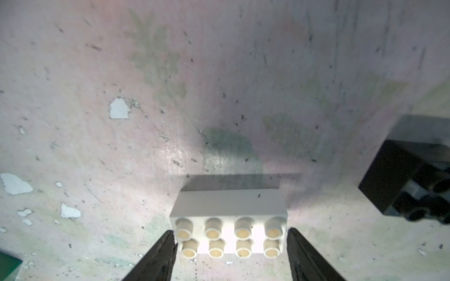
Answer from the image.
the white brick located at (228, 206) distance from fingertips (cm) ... 2
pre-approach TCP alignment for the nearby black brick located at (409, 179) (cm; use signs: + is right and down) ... +8, -4
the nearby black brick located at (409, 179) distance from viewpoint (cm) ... 7
